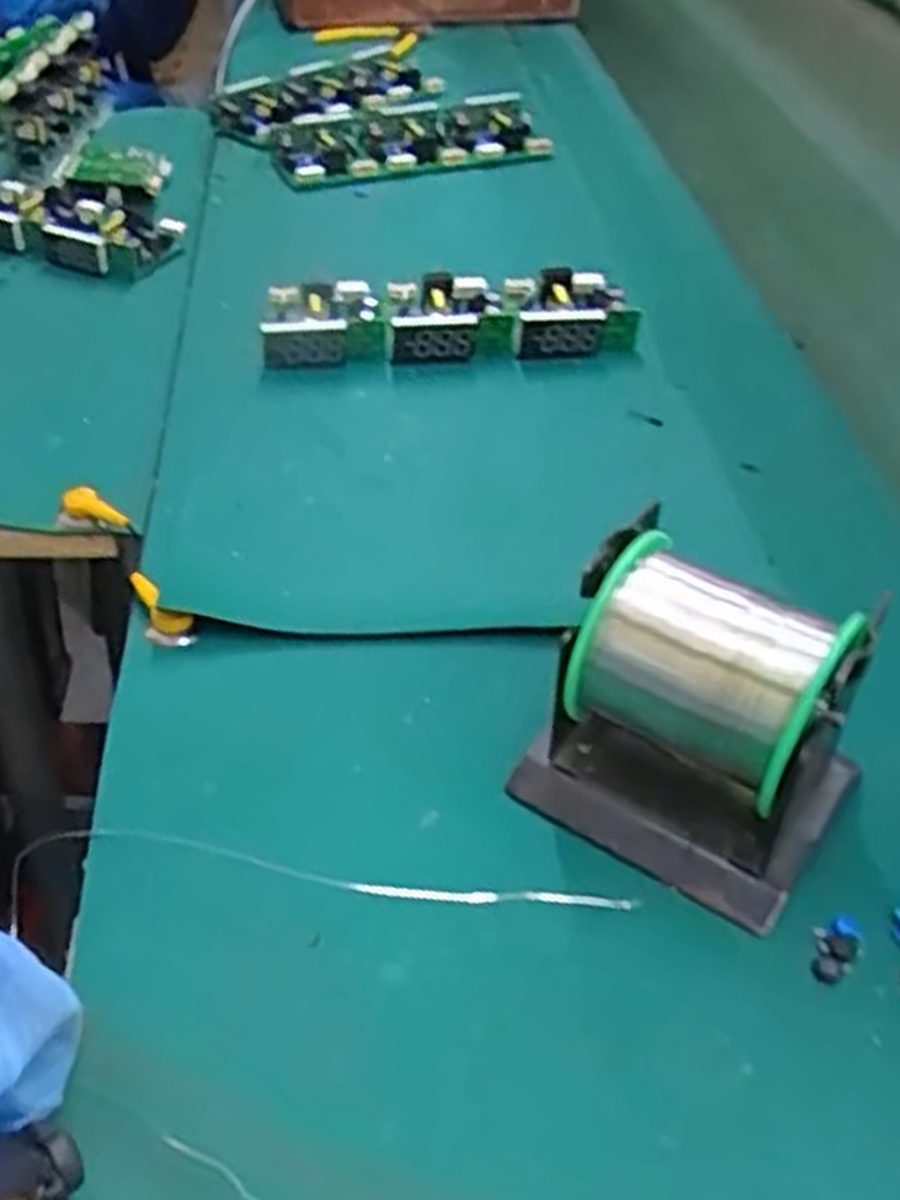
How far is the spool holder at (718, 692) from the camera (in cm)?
35.4
